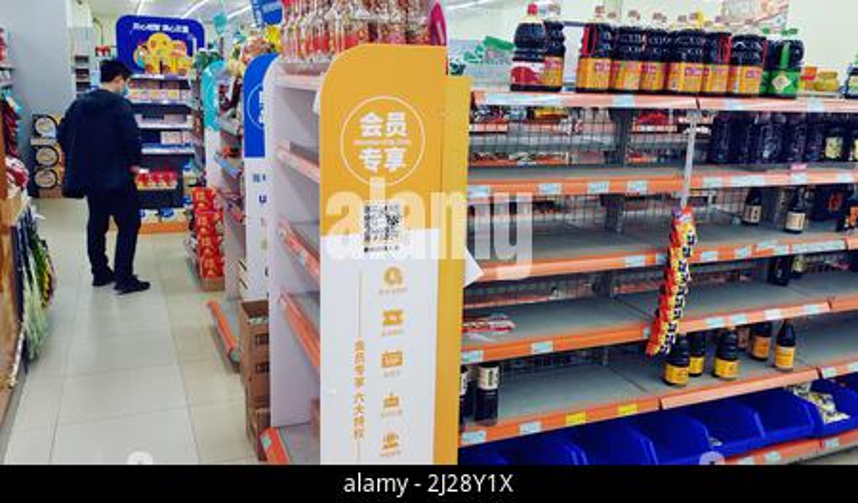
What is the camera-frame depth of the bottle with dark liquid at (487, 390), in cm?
254.9
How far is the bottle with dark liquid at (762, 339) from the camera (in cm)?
327.3
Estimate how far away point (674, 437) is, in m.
3.041
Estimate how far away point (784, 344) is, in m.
3.182
